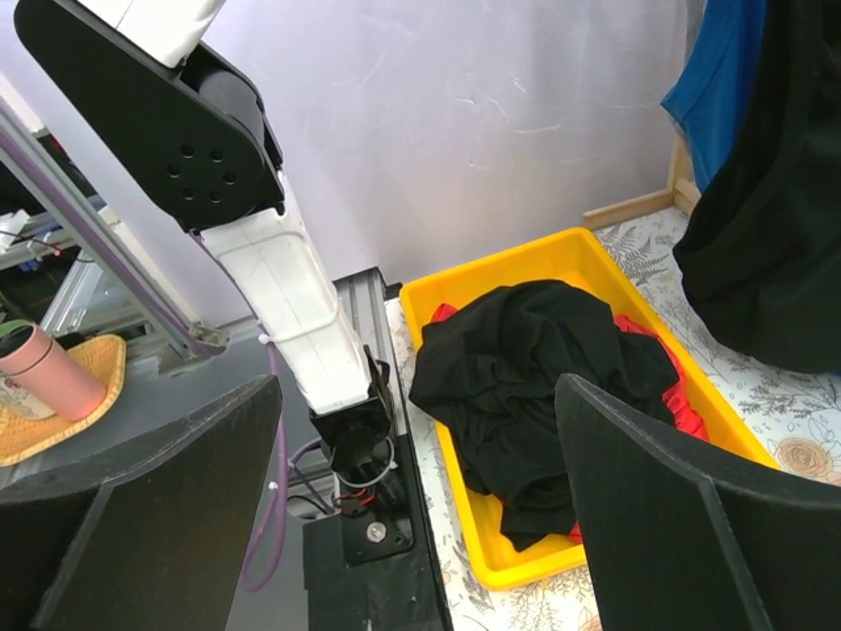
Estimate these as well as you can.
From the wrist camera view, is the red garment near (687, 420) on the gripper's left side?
No

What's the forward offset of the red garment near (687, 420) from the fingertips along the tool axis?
About 143 mm.

